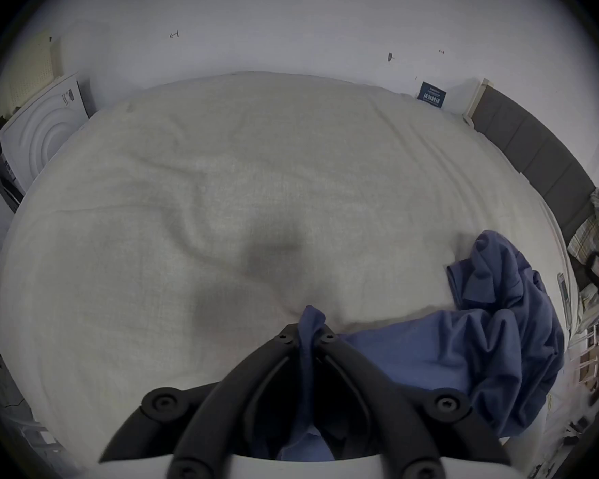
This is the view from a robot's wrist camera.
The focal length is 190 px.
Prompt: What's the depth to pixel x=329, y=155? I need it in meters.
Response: About 0.241 m from the camera.

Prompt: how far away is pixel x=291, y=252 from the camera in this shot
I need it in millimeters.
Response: I'd estimate 161 mm.

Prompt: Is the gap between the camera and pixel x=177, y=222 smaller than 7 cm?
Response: no

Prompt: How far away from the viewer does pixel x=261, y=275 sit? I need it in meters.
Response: 0.148 m, roughly.

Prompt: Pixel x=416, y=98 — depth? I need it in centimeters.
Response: Its depth is about 71.6 cm.

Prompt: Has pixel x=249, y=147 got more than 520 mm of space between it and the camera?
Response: no

